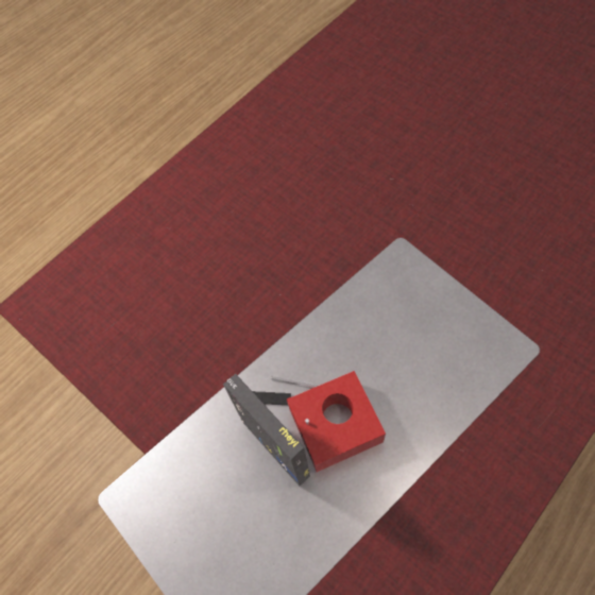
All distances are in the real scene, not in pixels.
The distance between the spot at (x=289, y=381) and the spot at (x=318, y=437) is 11 centimetres.
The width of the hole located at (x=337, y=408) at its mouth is 4 centimetres.
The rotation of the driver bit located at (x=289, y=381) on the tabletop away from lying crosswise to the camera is 13 degrees.
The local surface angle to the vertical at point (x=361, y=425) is 90 degrees.
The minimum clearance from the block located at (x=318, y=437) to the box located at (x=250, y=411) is 1 centimetre.
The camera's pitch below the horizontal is 62 degrees.
